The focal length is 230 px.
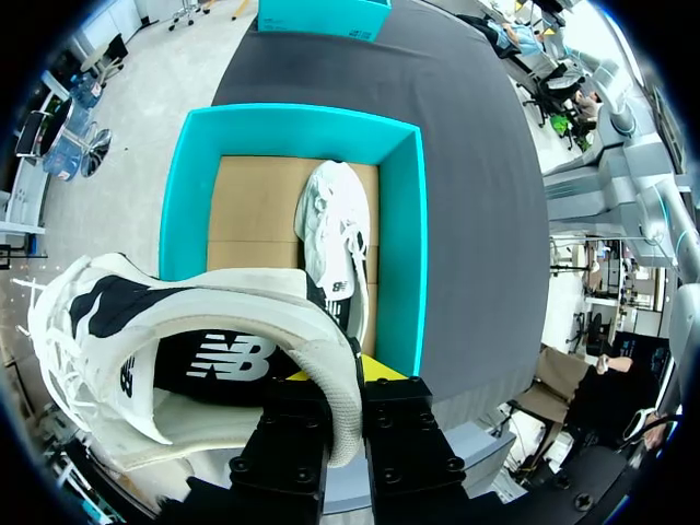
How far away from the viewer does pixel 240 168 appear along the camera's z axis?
32.2 centimetres

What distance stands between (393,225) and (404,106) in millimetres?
301

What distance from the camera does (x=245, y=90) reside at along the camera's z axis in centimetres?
31.6

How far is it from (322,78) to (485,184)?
44.2cm

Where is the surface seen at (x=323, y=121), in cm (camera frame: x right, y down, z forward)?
(-3.1, -18.4, 24.8)

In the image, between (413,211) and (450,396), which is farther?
(450,396)

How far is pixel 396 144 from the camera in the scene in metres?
0.301

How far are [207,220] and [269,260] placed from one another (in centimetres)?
12.0

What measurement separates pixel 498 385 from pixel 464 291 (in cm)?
35.3

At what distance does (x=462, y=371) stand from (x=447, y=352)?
0.081m

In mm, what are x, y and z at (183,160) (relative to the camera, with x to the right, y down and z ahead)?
(-191, -125, 195)

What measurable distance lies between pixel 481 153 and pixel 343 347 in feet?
1.964

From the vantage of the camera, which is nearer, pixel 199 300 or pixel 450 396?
pixel 199 300

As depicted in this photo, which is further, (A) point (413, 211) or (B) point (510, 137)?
(B) point (510, 137)

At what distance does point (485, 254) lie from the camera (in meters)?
0.462

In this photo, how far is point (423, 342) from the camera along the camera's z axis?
0.421 meters

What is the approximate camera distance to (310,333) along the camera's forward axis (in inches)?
3.38

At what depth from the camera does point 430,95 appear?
422 mm

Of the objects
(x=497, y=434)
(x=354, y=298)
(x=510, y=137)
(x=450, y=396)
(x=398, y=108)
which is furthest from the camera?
(x=497, y=434)

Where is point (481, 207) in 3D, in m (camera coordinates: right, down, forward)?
(0.309, -0.142, 0.458)

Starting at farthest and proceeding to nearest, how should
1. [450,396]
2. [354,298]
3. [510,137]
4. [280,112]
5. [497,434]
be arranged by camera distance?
[497,434] > [510,137] > [450,396] > [354,298] > [280,112]

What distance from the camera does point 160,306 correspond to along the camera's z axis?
0.071 meters

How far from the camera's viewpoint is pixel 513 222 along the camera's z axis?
495 millimetres
